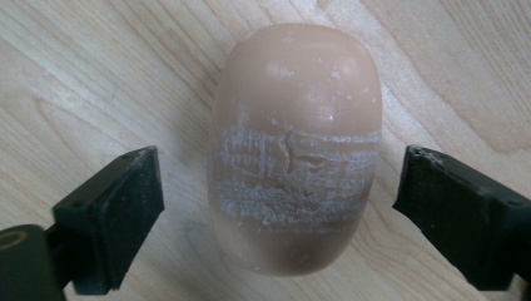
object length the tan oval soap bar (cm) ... 7.3
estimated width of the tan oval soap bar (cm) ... 4.8
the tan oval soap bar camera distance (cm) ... 7.0
